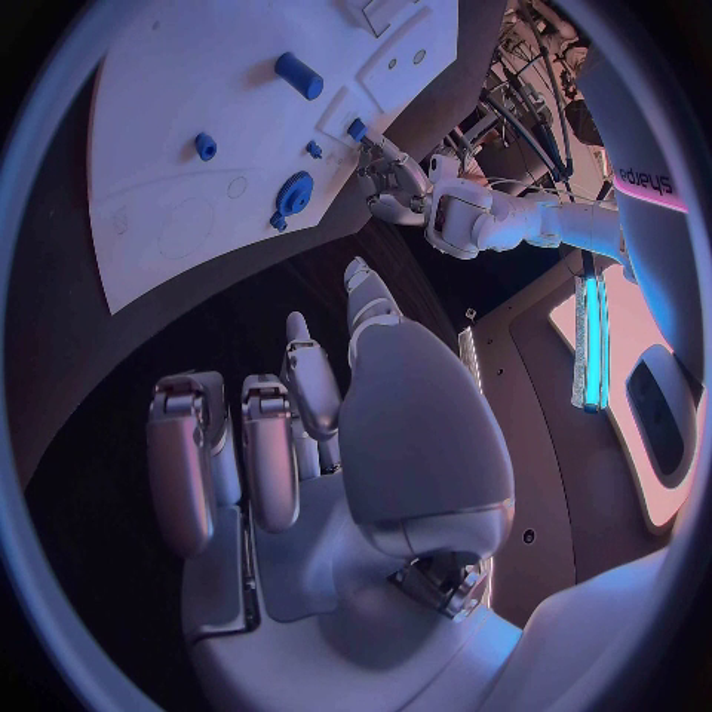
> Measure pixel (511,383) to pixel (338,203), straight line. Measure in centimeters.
229.7 cm
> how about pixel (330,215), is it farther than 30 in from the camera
No
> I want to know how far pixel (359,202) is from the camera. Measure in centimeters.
53.3 cm
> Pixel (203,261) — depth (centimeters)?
21.3 cm
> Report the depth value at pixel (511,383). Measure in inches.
70.1 in
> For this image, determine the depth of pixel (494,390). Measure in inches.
74.7 in
